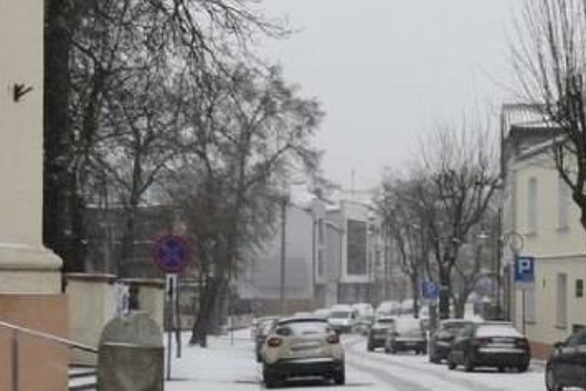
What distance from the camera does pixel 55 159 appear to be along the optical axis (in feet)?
70.0

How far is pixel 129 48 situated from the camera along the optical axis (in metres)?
24.6

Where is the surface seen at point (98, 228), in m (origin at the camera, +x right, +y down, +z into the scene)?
(-7.45, 1.32, 47.38)

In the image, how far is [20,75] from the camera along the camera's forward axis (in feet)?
44.5

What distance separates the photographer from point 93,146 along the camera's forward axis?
26.0m

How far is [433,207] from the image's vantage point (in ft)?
182

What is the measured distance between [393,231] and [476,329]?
3478 cm

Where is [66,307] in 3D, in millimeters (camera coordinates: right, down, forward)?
(-2485, 1253, 13558)

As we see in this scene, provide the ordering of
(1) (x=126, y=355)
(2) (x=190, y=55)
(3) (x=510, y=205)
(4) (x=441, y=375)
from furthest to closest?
(3) (x=510, y=205), (4) (x=441, y=375), (2) (x=190, y=55), (1) (x=126, y=355)

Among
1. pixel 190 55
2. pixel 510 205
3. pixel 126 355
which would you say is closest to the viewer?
pixel 126 355

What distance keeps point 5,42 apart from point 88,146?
10868 millimetres

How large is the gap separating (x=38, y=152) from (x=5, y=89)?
0.82 m

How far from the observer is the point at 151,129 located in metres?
31.1

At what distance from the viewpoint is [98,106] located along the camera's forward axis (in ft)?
79.8

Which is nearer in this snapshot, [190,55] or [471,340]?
[190,55]

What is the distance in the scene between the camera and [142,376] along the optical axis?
9810 mm

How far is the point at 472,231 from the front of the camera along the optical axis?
7252 centimetres

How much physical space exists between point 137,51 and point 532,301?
26.0 meters

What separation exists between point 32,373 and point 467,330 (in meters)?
21.9

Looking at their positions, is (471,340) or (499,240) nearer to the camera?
(471,340)

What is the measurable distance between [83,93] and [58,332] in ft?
38.8

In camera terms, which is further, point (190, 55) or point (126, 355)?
point (190, 55)

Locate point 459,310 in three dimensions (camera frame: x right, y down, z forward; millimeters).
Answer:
(8959, 6208, 63802)
